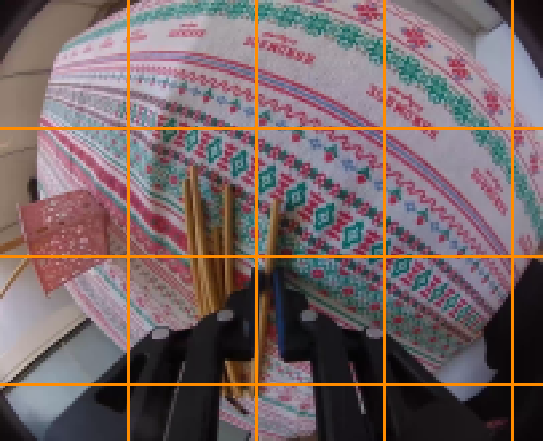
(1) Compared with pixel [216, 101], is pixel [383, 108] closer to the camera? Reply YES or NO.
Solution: YES
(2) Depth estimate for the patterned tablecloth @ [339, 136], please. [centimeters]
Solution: 8.9 centimeters or so.
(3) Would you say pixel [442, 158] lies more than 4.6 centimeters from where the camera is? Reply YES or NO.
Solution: YES
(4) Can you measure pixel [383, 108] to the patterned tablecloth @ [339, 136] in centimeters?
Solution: Approximately 2.7 centimeters.
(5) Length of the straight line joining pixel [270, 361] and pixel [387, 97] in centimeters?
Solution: roughly 20.4 centimeters
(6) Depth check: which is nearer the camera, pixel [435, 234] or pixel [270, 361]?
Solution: It's pixel [435, 234].
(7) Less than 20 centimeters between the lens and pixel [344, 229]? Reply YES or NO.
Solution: YES
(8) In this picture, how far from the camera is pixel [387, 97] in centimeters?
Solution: Pixel [387, 97] sits about 7.4 centimeters away.
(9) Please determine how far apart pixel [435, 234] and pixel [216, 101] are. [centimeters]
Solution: My estimate is 14.1 centimeters.
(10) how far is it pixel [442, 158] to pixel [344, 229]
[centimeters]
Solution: Close to 6.6 centimeters.
